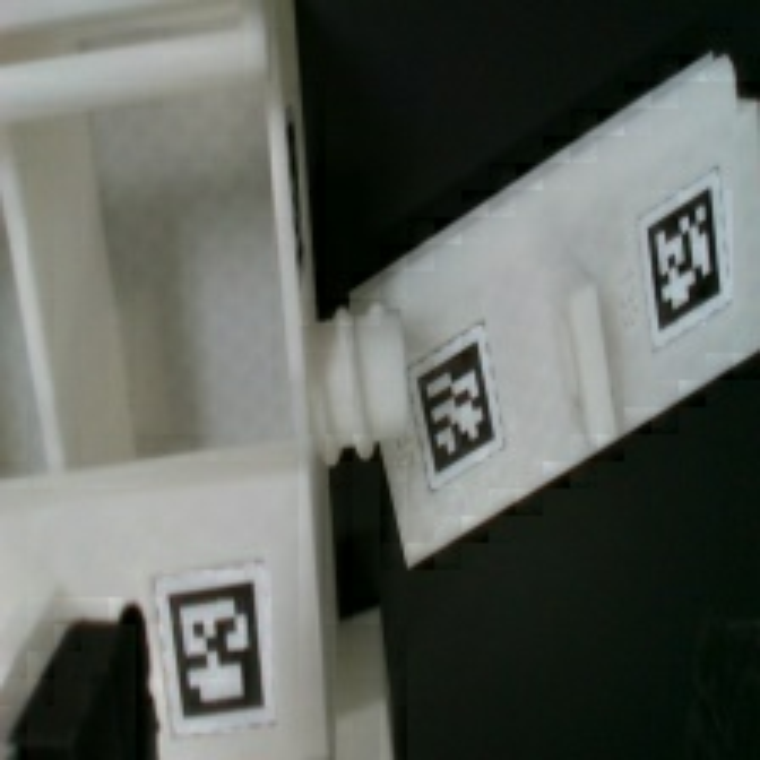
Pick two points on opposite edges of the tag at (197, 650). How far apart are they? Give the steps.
Physical span ≈ 2.5 cm
Endpoints: (161, 655), (265, 643)
Apparent span = √((265 - 161)² + (655 - 643)²) = 105 px
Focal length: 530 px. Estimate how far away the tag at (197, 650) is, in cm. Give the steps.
Distance = focal length · physical span / apparent span = 530 · 2.5 / 105 = 12.6 cm
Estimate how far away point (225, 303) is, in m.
0.171
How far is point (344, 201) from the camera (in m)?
0.168
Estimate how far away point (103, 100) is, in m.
0.106
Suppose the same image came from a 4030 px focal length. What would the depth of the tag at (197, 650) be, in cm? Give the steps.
Distance = focal length · physical span / apparent span = 4030 · 2.5 / 105 = 96.0 cm
